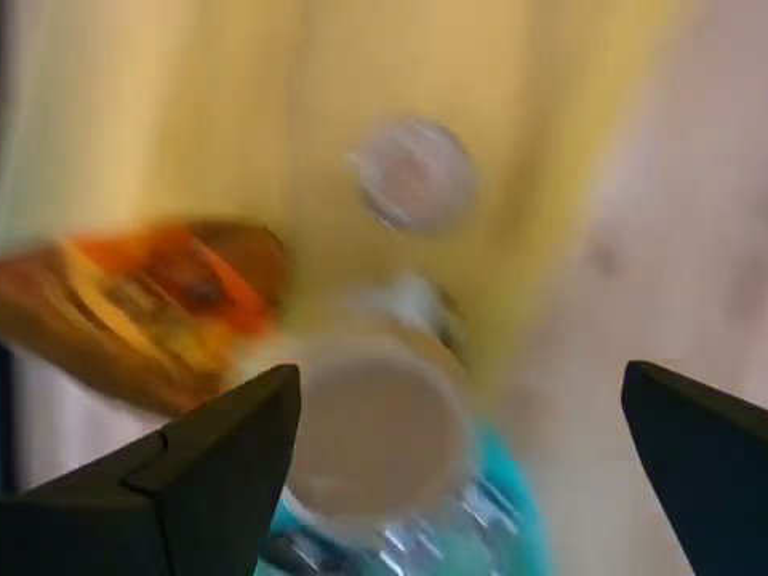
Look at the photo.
> Does the direction the gripper faces take it within 4.2 centimetres of the beige lid seen at (380, 432)?
yes
> What's the approach-axis offset to the beige lid seen at (380, 432) from the fingertips?
That'd be 1.5 centimetres.
